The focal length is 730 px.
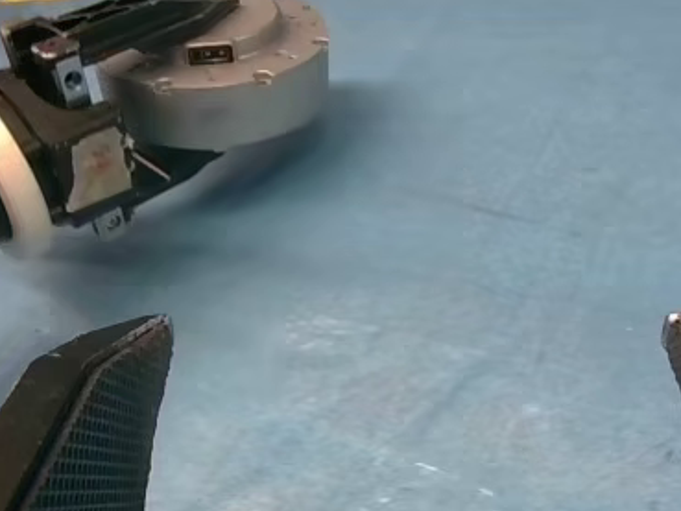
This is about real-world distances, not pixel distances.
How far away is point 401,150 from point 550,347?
118 mm

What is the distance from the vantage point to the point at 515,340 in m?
0.21

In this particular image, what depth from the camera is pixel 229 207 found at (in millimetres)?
301

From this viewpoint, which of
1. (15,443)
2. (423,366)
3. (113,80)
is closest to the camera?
(15,443)

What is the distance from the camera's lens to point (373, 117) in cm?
31.8

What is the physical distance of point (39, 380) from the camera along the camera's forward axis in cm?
7.7

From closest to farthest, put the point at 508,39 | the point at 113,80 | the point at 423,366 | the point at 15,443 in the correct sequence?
the point at 15,443 < the point at 423,366 < the point at 113,80 < the point at 508,39

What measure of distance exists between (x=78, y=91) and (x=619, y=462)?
0.19 meters

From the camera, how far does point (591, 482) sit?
17.1cm

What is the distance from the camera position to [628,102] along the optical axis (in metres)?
0.27

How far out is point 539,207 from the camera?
24.4cm

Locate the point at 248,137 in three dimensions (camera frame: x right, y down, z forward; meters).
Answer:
(-0.034, -0.044, 0.268)

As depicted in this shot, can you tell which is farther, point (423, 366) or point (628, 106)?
point (628, 106)

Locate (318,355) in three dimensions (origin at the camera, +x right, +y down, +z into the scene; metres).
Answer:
(-0.007, 0.032, 0.231)

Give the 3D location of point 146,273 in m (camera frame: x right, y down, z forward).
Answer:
(-0.077, 0.007, 0.287)

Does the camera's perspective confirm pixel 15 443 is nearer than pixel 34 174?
Yes

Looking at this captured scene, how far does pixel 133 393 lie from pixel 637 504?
0.12m

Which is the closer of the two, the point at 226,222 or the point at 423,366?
the point at 423,366

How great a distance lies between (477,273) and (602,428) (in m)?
0.07

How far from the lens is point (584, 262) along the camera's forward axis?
22.1 cm

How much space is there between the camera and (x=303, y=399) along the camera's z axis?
22.0cm

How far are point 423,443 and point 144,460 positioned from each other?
0.12 m
